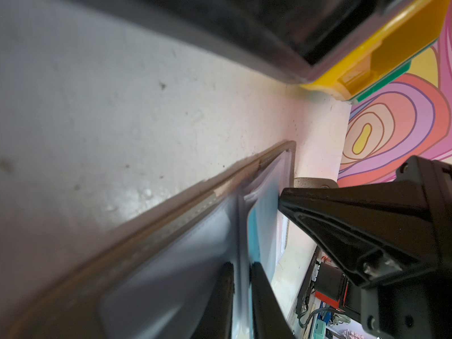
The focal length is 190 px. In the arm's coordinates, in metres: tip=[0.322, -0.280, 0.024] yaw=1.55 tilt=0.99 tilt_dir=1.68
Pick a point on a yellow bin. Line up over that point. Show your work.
Yellow bin: pixel (410, 32)
Where the gripper would land: (240, 276)
Offset right in the picture ~ 0.133 m
Offset up in the picture ~ 0.117 m
Picture right, in the arm's axes = (cos(yaw), sin(yaw)) = (cos(1.55), sin(1.55)) = (0.021, 1.000)
Picture up, in the arm's axes = (-sin(yaw), cos(yaw)) = (-1.000, 0.021)
Move = offset right * picture right + offset up * picture up = 0.133 * (0.021, 1.000) + 0.117 * (-1.000, 0.021) = (-0.114, 0.135) m
New position = tip + move = (0.322, -0.280) + (-0.114, 0.135) = (0.208, -0.145) m
Length of the move = sqrt((-0.114)**2 + 0.135**2) = 0.177 m
Lined up to begin with (within 0.02 m)? 0.177 >= 0.02, so no
